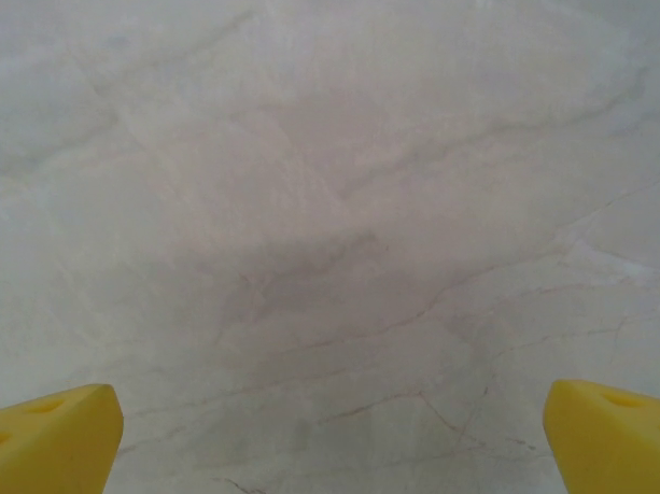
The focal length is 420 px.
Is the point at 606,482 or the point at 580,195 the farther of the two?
the point at 580,195

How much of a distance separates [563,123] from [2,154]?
0.881 ft

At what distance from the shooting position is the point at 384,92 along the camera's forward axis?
0.694ft

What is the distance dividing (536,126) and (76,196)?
0.217m

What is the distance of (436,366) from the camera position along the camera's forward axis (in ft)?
0.520

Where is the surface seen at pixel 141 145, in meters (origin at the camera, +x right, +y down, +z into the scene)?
(-0.089, -0.048, 0.198)

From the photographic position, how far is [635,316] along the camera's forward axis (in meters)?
0.166

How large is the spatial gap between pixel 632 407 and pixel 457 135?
5.89 inches

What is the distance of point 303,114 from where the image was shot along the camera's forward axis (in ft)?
0.675

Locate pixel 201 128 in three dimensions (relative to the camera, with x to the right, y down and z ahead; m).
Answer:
(-0.062, -0.057, 0.202)

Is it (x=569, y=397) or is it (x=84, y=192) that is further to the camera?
(x=84, y=192)

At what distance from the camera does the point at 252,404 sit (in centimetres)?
15.3

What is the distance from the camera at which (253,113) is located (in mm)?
206

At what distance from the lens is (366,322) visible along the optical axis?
16.5 cm

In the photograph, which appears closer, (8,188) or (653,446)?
(653,446)

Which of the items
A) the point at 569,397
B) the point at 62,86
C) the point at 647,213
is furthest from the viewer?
the point at 62,86

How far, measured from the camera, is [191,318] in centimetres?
16.6

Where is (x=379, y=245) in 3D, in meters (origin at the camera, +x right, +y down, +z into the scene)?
(0.021, 0.000, 0.178)

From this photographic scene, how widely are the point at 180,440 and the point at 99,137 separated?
144 mm

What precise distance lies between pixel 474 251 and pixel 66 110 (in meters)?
0.206

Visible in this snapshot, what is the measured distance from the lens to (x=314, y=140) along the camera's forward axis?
20.0cm

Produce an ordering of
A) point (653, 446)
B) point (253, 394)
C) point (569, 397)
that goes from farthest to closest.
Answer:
1. point (253, 394)
2. point (569, 397)
3. point (653, 446)

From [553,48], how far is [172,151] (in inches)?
8.03
